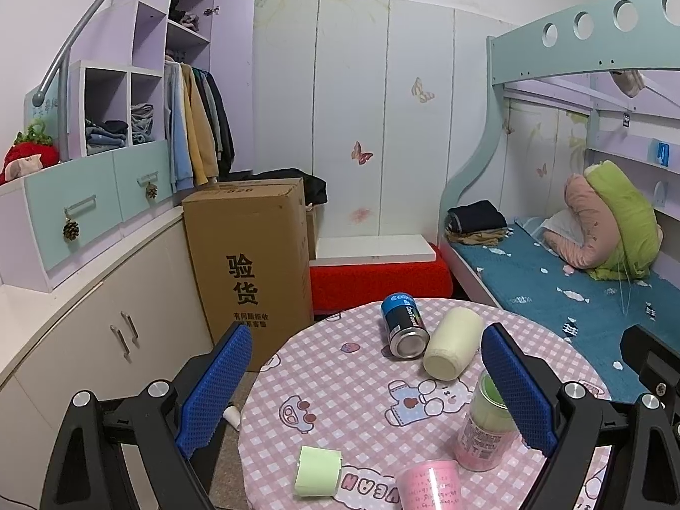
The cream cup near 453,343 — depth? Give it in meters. About 0.411 m.
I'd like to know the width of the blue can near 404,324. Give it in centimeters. About 5.8 cm.
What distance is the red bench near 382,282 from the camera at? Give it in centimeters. About 154.0 cm.
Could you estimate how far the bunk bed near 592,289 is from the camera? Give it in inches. About 44.7 in.
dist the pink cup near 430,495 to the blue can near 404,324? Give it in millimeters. About 273 mm.
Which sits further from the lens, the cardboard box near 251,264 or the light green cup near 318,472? The cardboard box.
